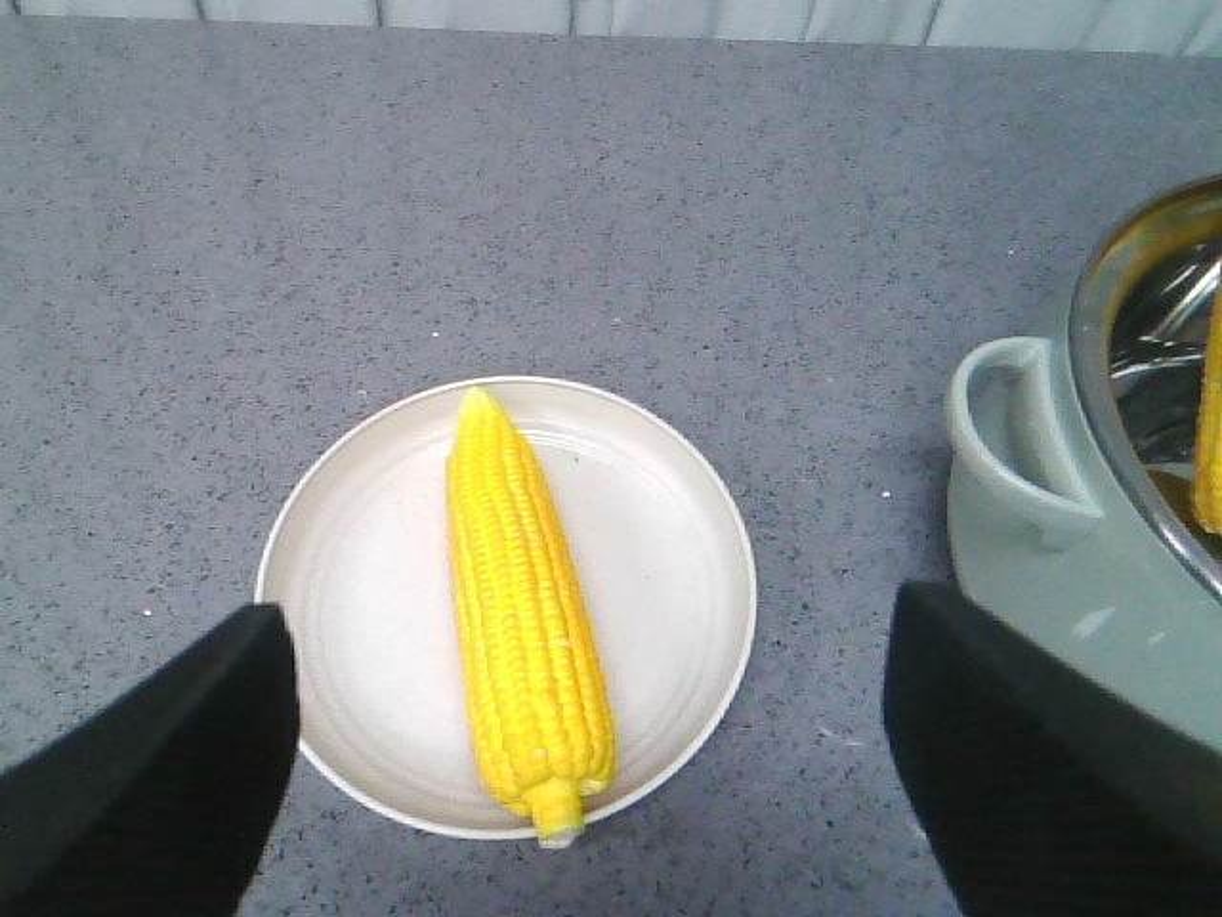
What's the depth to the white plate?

The distance from the camera to the white plate is 393 mm.

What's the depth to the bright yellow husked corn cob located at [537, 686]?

The distance from the camera to the bright yellow husked corn cob located at [537, 686] is 326 mm.

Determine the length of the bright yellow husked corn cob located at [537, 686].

End to end, the bright yellow husked corn cob located at [537, 686] spans about 191 mm.

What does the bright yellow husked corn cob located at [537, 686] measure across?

The width across the bright yellow husked corn cob located at [537, 686] works out to 46 mm.

